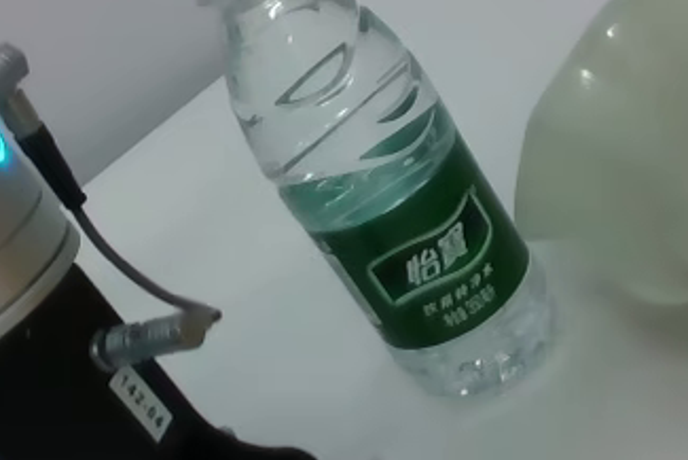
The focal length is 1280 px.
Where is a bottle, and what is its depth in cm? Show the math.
Pixel: (377, 200)
Endpoints: (277, 193), (437, 93)
Apparent span = sqrt((437 - 277)**2 + (193 - 93)**2) = 189 px
Actual span ~ 5.8 cm
Distance from the camera = focal length * actual span / apparent span = 1280 * 5.8 / 189 = 39.3 cm
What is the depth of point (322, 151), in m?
0.383
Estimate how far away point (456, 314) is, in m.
0.410
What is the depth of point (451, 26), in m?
0.688
